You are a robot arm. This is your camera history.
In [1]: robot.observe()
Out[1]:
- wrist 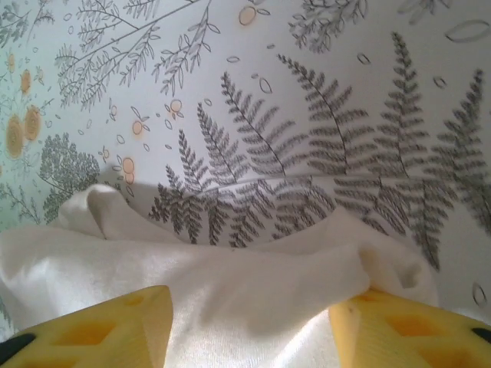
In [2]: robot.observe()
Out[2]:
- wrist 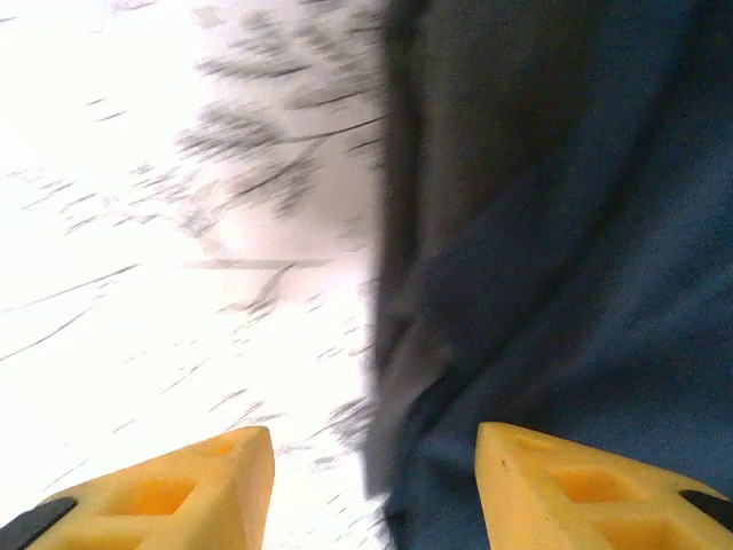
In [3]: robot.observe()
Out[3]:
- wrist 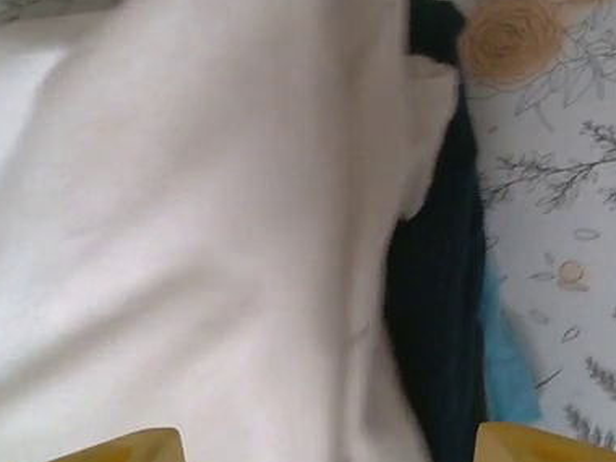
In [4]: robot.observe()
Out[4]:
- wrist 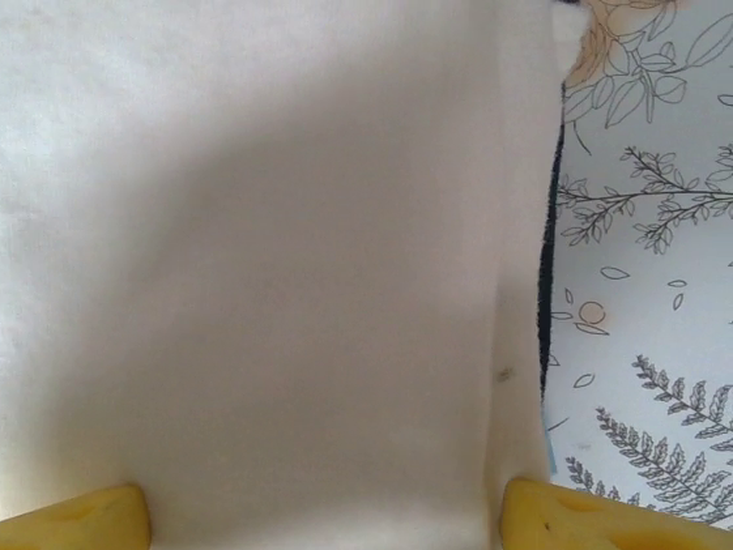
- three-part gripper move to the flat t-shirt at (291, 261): Left by 0.3 inches, up by 1.5 inches and forward by 0.9 inches.
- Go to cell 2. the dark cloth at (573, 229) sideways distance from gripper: Right by 1.7 inches.
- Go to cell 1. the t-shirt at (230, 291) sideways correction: Left by 0.3 inches.
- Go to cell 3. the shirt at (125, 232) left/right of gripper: Left.
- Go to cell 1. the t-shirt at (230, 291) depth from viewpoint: 4.6 inches.
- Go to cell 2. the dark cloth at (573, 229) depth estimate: 3.7 inches.
